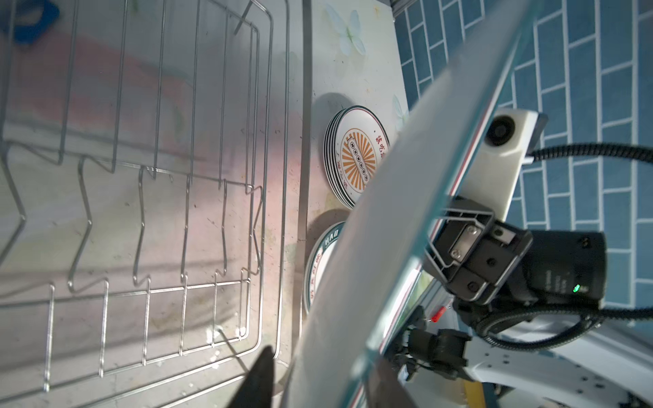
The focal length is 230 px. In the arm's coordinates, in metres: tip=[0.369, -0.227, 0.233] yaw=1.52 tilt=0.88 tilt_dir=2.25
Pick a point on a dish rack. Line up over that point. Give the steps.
Dish rack: at (164, 231)
Spot straight below the gripper: (304, 350)
Error right in the image ~ -0.020 m
Error up in the image ~ 0.054 m
Image right, in the arm's axes = (cos(yaw), sin(yaw)) = (cos(1.52), sin(1.52)) = (0.051, 0.999)
Image up, in the arm's axes = (-sin(yaw), cos(yaw)) = (-0.999, 0.051)
Move = error right * image right + error up * image up = -0.020 * (0.051, 0.999) + 0.054 * (-0.999, 0.051) = (-0.055, -0.017) m
Goal = tip + move = (0.369, -0.227) + (-0.055, -0.017) = (0.314, -0.244) m
Length of the move = sqrt((-0.055)**2 + (-0.017)**2) = 0.058 m
Lined up to begin with (within 0.02 m)? 0.058 >= 0.02, so no
